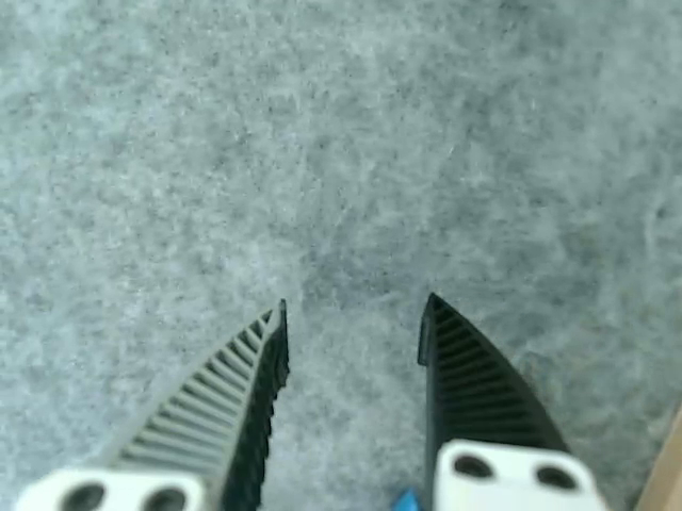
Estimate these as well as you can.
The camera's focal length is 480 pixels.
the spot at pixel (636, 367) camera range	134 millimeters
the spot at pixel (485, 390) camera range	93 millimeters
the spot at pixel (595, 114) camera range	124 millimeters
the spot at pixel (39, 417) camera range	133 millimeters
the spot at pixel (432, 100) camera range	122 millimeters
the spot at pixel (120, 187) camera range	123 millimeters
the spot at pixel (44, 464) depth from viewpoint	136 millimeters
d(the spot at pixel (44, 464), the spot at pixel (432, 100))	145 millimeters
